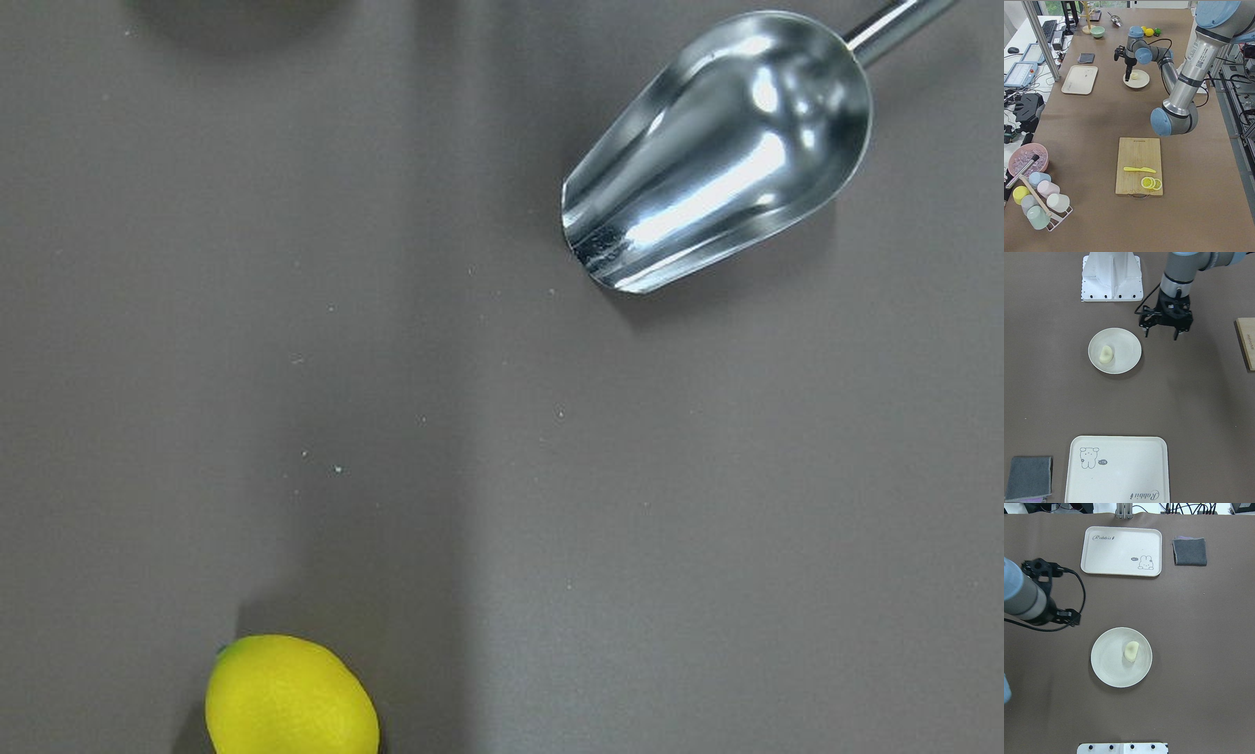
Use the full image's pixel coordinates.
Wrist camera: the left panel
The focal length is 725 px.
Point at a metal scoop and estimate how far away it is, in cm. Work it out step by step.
Pixel: (724, 150)
Edge pixels: (685, 48), (831, 201)
Apparent size = √((831 − 685)² + (201 − 48)²) = 211 px
True size ≈ 9.8 cm
Distance = focal length × true size / apparent size = 725 × 9.8 / 211 = 33.7 cm
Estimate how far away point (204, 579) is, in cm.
37.7
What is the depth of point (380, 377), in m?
0.375
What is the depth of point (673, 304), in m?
0.367
